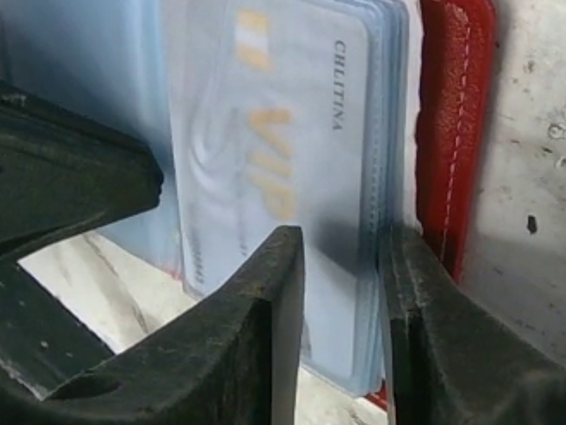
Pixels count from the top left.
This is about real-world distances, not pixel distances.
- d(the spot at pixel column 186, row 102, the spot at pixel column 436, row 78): 6.2 cm
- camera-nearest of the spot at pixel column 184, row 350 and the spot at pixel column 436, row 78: the spot at pixel column 184, row 350
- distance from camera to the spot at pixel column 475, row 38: 12.0 cm
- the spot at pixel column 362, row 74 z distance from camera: 13.0 cm
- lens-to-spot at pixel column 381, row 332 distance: 16.3 cm
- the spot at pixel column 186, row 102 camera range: 16.7 cm
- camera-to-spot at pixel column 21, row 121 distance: 17.8 cm
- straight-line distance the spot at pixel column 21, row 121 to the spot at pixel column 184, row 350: 10.7 cm
